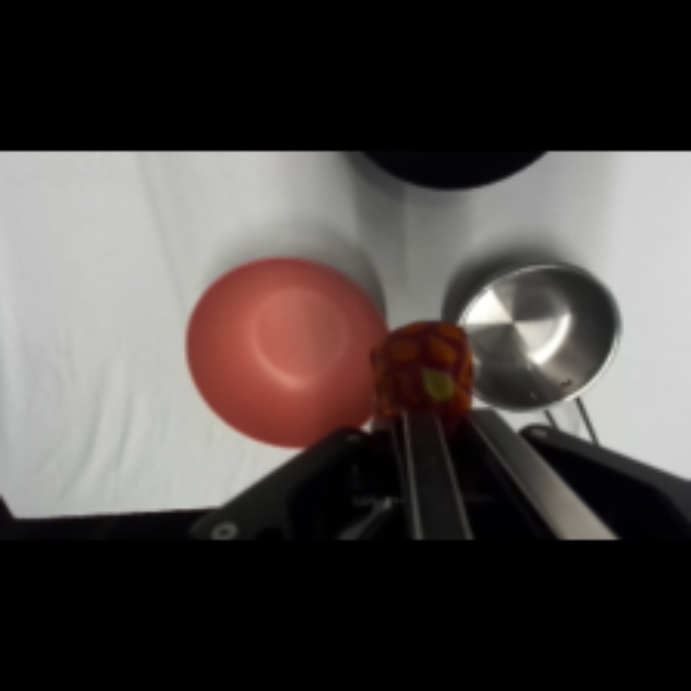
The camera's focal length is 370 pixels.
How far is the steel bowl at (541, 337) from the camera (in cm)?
33.0
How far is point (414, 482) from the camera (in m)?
0.083
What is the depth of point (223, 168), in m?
0.307
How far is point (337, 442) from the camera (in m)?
0.107
